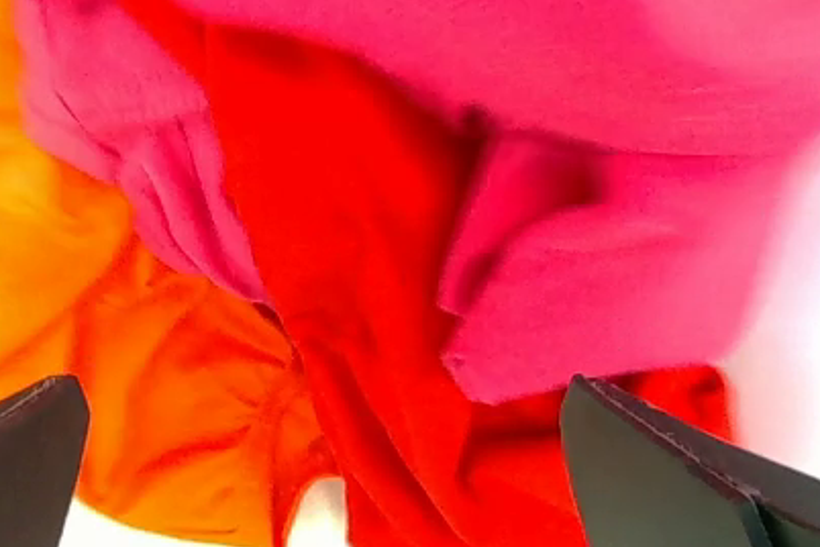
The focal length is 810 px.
fingertip distance (the cloth located at (462, 515)) ... 134 mm.
